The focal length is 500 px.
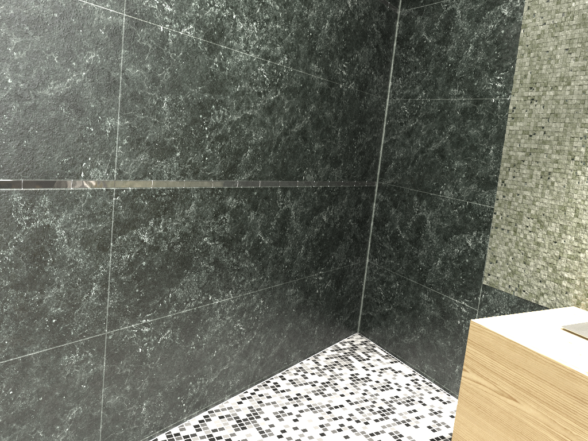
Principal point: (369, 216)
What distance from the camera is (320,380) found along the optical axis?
2.77m

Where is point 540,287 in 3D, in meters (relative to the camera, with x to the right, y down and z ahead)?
(0.79, 0.33, 2.33)

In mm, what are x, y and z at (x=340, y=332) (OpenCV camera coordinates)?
(-193, 769, 3325)

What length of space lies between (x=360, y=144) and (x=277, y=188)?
813 millimetres

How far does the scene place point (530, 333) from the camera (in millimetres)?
1747

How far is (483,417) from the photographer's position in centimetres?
176

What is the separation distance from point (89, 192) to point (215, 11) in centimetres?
85

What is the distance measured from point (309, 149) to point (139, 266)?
3.62 feet

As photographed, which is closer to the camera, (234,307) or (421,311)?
(234,307)

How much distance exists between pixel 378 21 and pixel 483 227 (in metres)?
1.43

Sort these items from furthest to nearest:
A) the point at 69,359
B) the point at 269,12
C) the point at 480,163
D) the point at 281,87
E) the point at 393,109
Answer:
the point at 393,109, the point at 480,163, the point at 281,87, the point at 269,12, the point at 69,359

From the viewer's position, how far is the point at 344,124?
292 cm

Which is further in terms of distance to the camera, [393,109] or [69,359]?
[393,109]

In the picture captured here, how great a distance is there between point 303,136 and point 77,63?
3.93ft

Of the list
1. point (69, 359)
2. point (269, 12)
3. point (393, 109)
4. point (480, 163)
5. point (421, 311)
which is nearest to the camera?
point (69, 359)

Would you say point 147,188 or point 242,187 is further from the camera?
point 242,187

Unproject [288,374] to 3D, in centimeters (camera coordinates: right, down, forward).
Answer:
(-45, 88, 280)

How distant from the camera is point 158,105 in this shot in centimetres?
182

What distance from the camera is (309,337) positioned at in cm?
300

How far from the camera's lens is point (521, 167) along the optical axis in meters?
2.43

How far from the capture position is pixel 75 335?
1692 mm

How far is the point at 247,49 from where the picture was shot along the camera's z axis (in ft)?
7.06

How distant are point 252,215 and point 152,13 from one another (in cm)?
96
